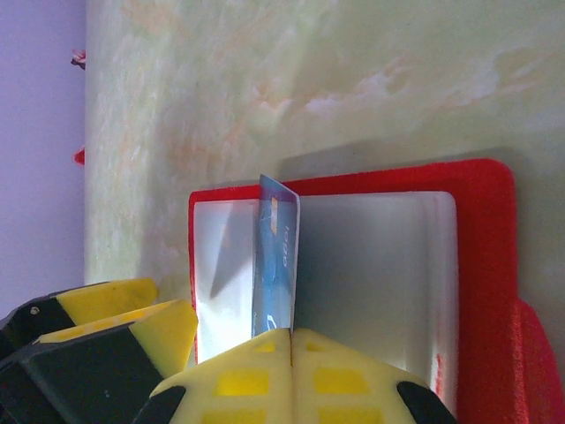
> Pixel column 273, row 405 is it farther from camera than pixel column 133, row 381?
No
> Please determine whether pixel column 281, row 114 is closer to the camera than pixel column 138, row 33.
Yes
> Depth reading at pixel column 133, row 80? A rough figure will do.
12 inches
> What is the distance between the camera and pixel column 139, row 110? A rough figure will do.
12 inches
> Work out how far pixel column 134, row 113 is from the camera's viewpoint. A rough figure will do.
12 inches
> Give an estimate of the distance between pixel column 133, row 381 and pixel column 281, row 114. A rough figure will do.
5 inches
